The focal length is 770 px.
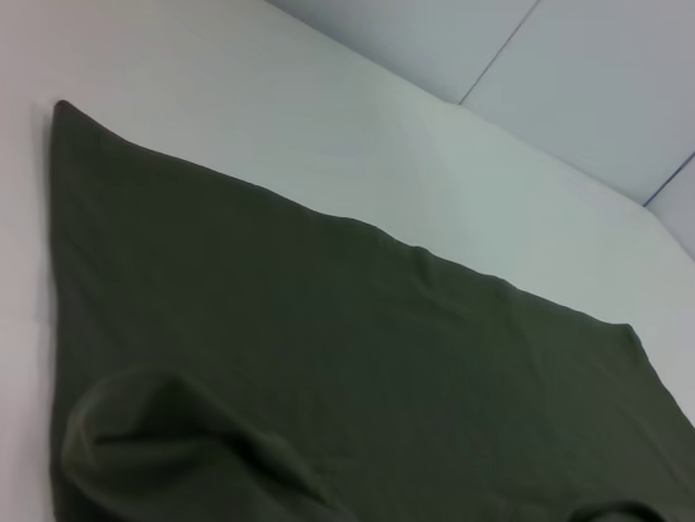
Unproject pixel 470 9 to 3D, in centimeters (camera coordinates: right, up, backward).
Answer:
(13.7, 28.1, -86.3)

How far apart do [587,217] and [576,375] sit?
0.384 m

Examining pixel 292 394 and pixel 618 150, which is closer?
pixel 292 394

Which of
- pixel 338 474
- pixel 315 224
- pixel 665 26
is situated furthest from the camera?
pixel 665 26

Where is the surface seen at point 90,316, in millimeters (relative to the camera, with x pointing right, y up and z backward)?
(-106, -23, -322)

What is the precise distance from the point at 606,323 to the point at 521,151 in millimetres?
327

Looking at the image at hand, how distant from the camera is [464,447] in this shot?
0.411 m

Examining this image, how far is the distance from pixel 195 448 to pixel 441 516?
0.409 feet

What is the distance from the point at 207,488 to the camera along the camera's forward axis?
29.3cm

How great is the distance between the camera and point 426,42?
0.876 metres

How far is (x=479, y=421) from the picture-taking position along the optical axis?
44.0cm

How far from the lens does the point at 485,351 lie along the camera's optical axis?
50.7cm

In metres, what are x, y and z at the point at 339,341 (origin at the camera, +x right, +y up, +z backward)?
(-0.004, -0.043, -0.418)

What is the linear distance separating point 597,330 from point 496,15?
1.340 feet

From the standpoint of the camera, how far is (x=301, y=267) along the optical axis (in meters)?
0.448

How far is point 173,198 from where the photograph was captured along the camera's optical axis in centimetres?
42.3

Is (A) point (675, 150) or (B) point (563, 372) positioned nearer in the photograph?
(B) point (563, 372)

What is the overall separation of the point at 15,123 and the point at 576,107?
2.494ft

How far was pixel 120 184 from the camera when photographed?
1.326 ft

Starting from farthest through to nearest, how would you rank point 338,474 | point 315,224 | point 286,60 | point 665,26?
point 665,26 > point 286,60 > point 315,224 > point 338,474

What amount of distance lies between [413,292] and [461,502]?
0.164 m

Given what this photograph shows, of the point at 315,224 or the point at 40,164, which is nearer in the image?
the point at 40,164

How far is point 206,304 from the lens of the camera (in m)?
0.372
